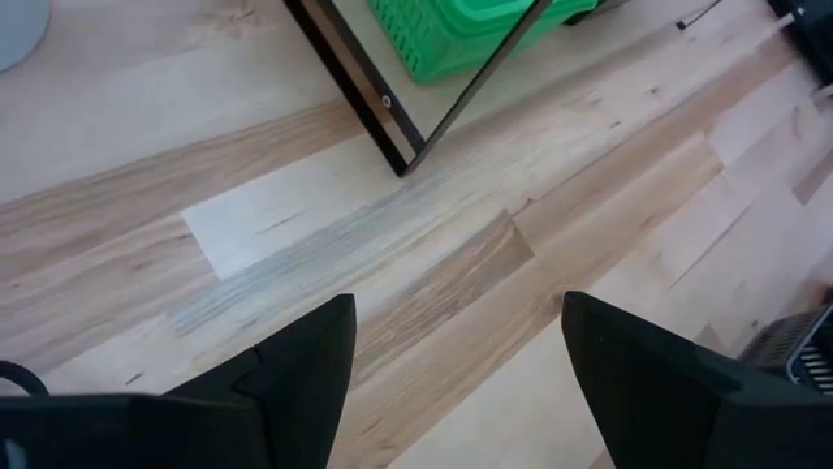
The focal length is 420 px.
Check whether the end effector's approach axis comes within 50 millimetres of the green basket located at (447,33).
1) Yes
2) No
2) No

Along the approach vector, what's the offset from the TCP to the green basket located at (447,33)?
1) 61 millimetres
2) 233 millimetres
3) 31 millimetres
4) 119 millimetres
4) 119 millimetres

From the tips of the fingers, how far forward along the approach axis is the black basket located at (790,349)?
1) 171 millimetres
2) 90 millimetres
1) 171 millimetres

what's the side-to-side gap from the fingers to the black basket located at (790,349)
1) right 267 millimetres
2) left 267 millimetres
1) right 267 millimetres

